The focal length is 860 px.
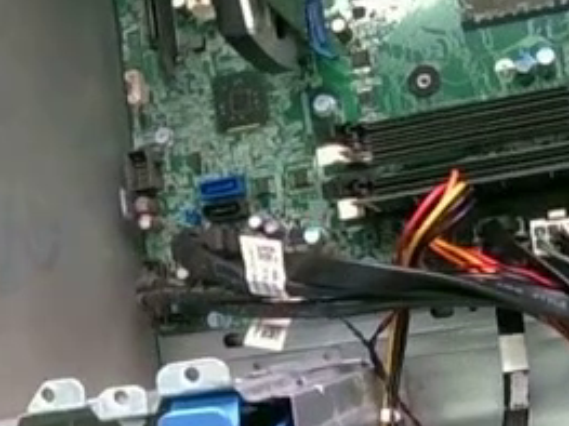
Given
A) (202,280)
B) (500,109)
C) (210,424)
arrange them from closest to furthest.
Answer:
1. (210,424)
2. (202,280)
3. (500,109)

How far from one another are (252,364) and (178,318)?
34 millimetres

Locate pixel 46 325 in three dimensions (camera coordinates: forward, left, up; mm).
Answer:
(275, 75, -36)

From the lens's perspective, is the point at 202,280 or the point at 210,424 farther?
the point at 202,280

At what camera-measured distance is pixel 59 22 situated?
0.322 m

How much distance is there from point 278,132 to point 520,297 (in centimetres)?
12.7

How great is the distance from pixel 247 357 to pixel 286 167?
0.076 m

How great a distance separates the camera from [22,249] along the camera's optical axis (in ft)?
0.891

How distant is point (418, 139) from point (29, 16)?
139 millimetres

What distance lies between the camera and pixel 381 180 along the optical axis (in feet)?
1.032

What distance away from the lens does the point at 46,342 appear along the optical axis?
0.273 m

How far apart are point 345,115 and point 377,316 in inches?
3.39

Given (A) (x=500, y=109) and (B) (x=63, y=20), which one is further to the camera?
(B) (x=63, y=20)

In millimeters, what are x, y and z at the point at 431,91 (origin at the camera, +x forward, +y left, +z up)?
(318, -54, 44)

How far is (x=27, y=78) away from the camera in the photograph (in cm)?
29.5

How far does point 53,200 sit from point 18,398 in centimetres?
7.2

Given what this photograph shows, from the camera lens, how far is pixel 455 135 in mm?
306

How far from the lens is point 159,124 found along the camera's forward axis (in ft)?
1.146

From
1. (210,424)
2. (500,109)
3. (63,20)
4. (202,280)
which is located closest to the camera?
(210,424)

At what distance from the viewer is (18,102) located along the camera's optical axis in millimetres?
286

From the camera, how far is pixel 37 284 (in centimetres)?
27.5

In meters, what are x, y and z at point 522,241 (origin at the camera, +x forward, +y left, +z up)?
(0.297, -0.083, -0.010)
